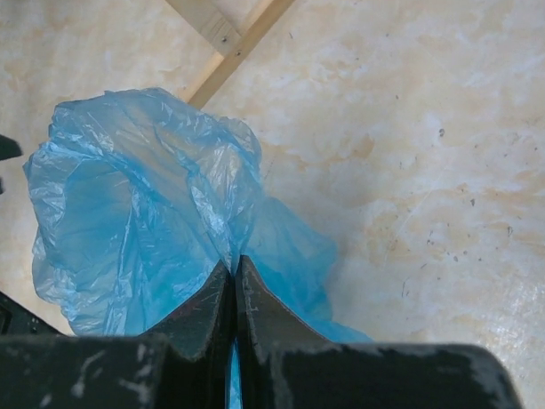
sensor-to-surface at x=388, y=290 distance: 298 mm
viewer distance to the surface at x=531, y=333: 265 mm
the surface at x=413, y=290 depth (from camera): 292 mm
the surface at x=454, y=100 camera range: 298 mm
farther object (the surface at x=233, y=12 | the surface at x=332, y=260): the surface at x=233, y=12
estimated depth of the surface at x=322, y=399: 30 mm
